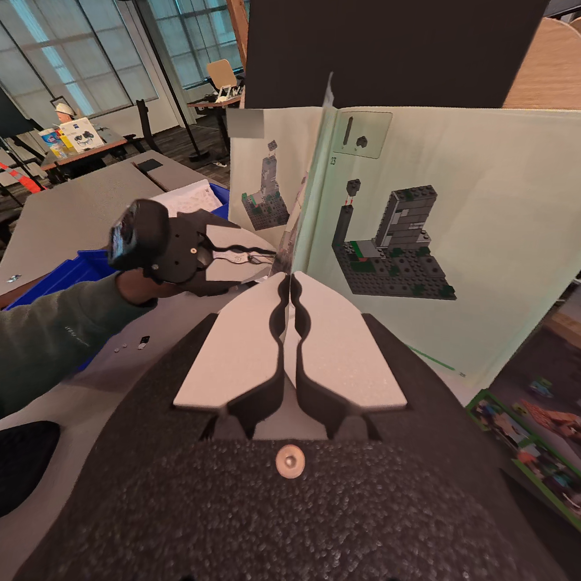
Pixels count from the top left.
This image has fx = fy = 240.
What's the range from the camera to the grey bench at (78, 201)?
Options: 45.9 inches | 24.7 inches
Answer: 45.9 inches
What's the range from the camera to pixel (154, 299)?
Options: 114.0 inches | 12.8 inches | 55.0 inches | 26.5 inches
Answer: 12.8 inches
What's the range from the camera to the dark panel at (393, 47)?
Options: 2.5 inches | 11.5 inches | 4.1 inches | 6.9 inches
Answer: 6.9 inches
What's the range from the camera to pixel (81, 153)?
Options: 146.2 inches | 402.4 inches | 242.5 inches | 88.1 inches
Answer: 88.1 inches
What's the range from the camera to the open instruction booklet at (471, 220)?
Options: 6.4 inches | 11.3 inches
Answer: 6.4 inches
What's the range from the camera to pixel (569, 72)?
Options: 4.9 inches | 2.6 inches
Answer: 4.9 inches
